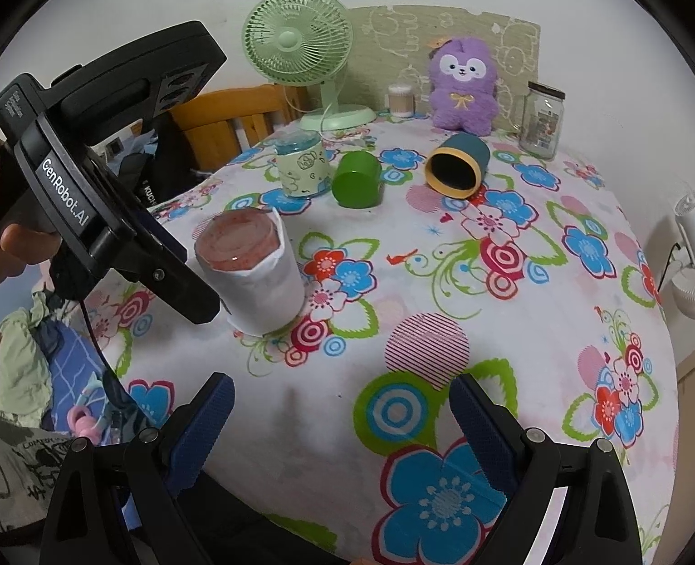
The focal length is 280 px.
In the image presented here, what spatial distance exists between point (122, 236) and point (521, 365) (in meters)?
0.229

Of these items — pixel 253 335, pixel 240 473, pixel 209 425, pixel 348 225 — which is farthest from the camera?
pixel 348 225

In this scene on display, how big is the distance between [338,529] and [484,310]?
0.180 metres

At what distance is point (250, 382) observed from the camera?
0.584 ft

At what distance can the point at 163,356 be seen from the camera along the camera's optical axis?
19.7 centimetres

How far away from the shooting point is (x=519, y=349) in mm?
169

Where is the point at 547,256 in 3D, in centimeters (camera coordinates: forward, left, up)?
(22.5, -19.8, 2.9)

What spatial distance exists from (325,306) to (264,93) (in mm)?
699

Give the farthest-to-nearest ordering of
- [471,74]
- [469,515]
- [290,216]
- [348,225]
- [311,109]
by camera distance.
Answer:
[311,109] > [471,74] > [290,216] > [348,225] > [469,515]

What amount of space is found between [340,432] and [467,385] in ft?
0.293

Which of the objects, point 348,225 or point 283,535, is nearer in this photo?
point 283,535

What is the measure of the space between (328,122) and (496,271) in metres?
0.466

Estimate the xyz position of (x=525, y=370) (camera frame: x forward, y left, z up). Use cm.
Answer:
(15.8, -12.4, -5.9)

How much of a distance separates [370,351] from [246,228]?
0.116m

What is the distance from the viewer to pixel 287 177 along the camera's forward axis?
0.304 m

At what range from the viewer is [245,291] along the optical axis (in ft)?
0.538

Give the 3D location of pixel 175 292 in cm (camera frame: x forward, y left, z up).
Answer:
(10.2, 7.2, -0.3)

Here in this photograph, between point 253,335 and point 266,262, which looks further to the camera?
point 253,335

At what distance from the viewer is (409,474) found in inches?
5.04

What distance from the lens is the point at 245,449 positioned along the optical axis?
14.5 centimetres

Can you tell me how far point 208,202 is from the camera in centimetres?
37.0

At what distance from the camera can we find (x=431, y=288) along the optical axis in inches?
8.49

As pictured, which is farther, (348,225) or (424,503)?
(348,225)
